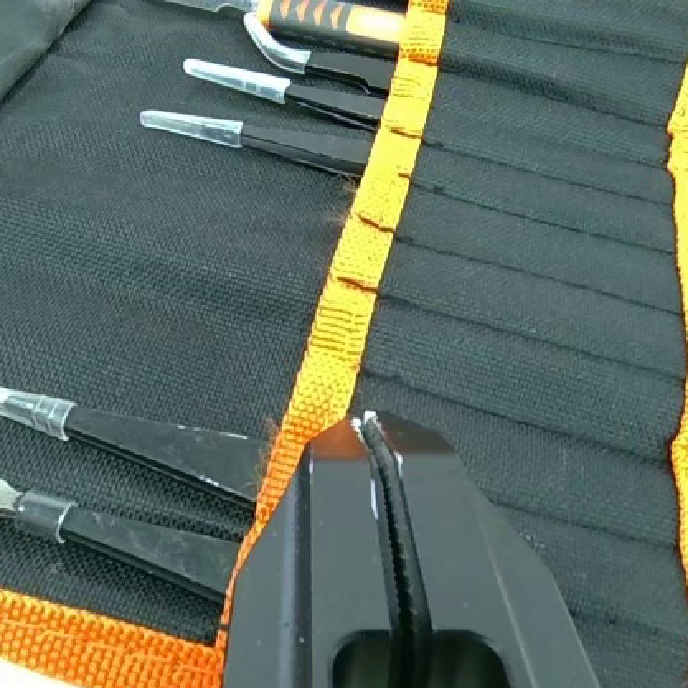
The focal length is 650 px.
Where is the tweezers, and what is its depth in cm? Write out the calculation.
Pixel: (358, 111)
Endpoints: (185, 72), (380, 115)
Apparent span = √((380 − 185)² + (115 − 72)²) = 200 px
True span ≈ 5.2 cm
Distance from the camera = focal length × true span ÷ apparent span = 650 × 5.2 ÷ 200 = 16.9 cm
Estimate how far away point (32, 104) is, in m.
0.158
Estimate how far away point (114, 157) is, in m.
0.150
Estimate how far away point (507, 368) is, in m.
0.123
